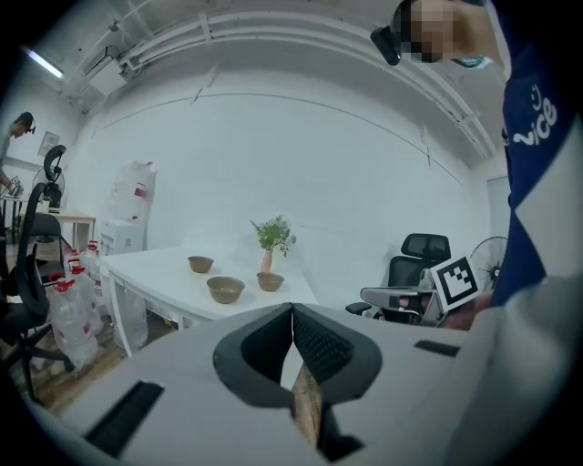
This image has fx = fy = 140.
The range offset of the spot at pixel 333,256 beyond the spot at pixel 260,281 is 43 centimeters.
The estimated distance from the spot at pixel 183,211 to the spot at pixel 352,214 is 127 centimeters.
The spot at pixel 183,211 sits 87 centimeters from the camera.
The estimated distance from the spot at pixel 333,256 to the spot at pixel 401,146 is 129 centimeters.
